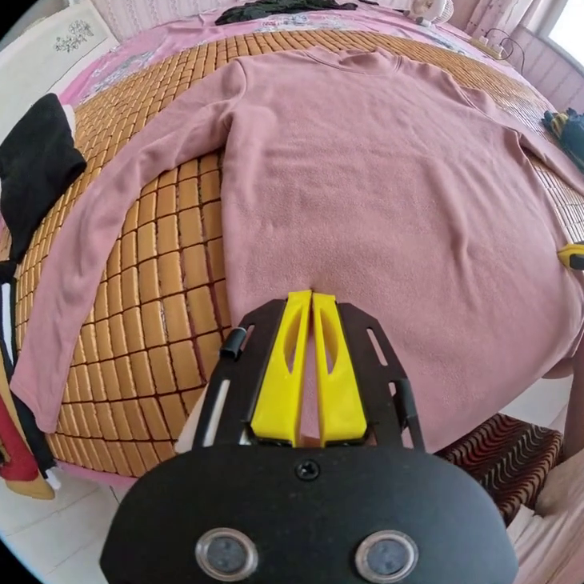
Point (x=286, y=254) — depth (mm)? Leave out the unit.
211

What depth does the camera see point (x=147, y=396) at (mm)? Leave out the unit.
192

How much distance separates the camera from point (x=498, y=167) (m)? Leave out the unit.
0.241

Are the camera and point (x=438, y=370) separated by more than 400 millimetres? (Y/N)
N

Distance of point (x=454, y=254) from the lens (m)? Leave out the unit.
0.207

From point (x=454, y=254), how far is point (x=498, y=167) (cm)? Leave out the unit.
24.0

